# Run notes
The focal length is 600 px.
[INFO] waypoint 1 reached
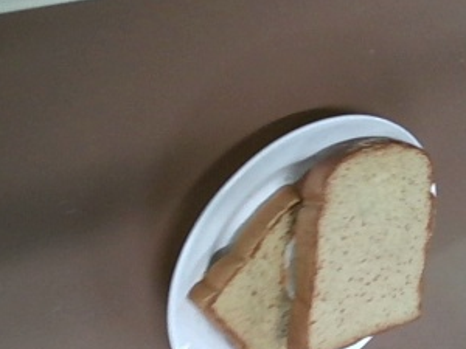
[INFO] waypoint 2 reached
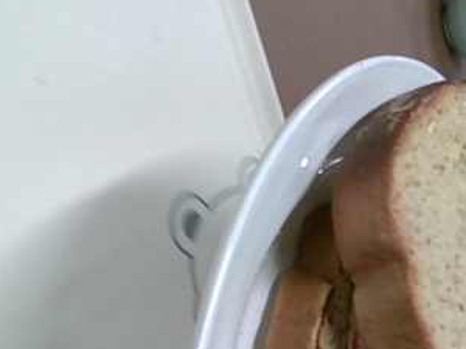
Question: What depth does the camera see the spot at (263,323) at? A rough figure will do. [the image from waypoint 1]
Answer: I'd say 40 cm.

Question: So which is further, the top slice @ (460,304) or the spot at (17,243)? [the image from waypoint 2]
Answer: The spot at (17,243), I'd say.

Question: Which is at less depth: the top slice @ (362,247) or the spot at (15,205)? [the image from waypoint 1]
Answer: The spot at (15,205) is closer to the camera.

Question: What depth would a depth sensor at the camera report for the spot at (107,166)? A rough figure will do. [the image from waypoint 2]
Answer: 29 cm.

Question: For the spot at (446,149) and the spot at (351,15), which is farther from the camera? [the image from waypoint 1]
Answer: The spot at (446,149) is deeper.

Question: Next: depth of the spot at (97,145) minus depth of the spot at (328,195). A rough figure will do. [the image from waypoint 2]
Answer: 10 cm behind.

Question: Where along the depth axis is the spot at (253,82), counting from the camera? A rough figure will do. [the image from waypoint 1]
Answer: I'd say 36 cm.

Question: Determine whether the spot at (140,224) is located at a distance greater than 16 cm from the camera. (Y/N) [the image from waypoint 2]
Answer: Y

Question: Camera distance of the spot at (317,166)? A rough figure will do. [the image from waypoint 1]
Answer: It's about 37 cm away.

